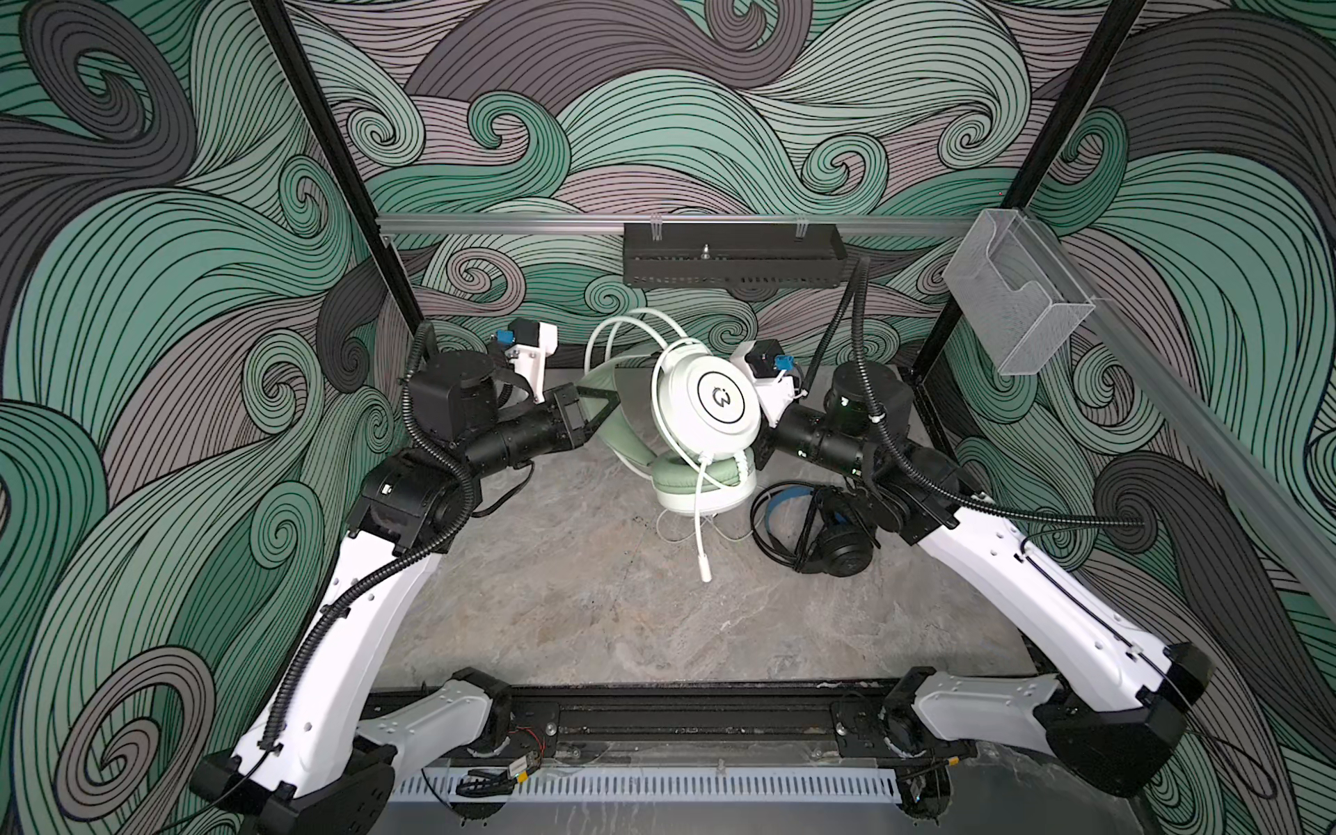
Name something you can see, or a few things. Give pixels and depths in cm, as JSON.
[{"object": "black headphones with blue band", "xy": [826, 547], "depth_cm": 86.7}, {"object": "aluminium horizontal rail", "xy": [389, 226], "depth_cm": 97.2}, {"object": "black front base rail", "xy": [809, 719], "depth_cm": 76.7}]
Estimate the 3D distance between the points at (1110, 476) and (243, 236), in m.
1.306
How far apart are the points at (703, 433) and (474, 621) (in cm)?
64.2
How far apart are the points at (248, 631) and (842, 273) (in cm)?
108.2
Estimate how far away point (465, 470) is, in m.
0.446
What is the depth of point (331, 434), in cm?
88.1
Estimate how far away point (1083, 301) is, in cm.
77.2
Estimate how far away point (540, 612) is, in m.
0.865
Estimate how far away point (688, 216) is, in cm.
98.3
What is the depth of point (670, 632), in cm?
84.4
